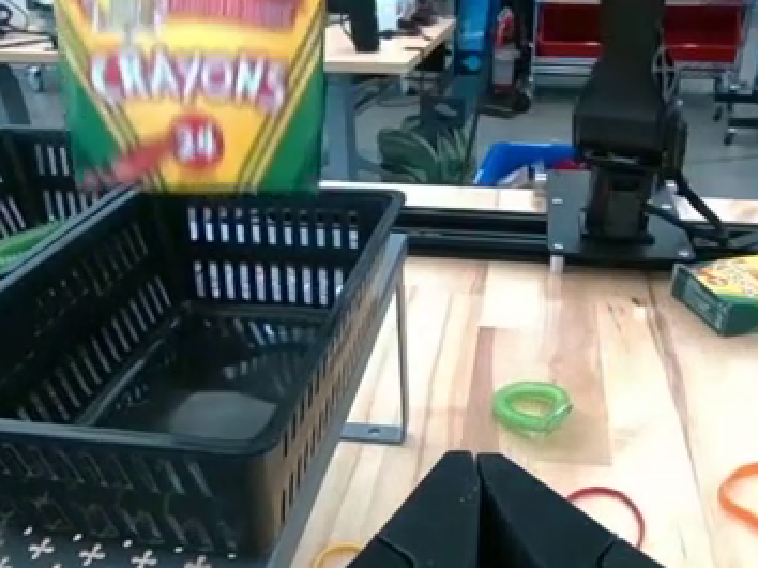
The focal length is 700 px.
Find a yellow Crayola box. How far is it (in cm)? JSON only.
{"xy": [191, 50], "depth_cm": 19.5}
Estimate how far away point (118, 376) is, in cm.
26.8
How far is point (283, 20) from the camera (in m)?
0.19
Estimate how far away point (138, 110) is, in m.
0.20
